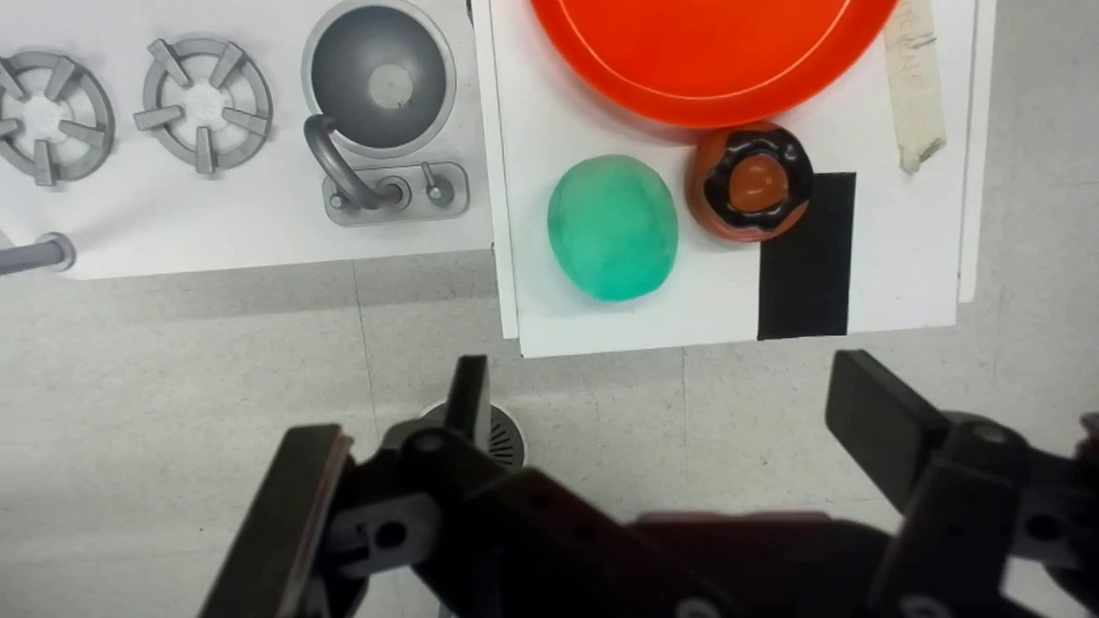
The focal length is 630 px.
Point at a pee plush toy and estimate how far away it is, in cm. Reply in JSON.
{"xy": [612, 227], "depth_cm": 27.9}
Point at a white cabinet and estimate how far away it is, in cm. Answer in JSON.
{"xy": [720, 300], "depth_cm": 34.3}
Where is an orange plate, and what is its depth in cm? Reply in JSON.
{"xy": [720, 51], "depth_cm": 30.9}
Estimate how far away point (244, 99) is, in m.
0.659
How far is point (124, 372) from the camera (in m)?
1.179
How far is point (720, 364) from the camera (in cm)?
120.8
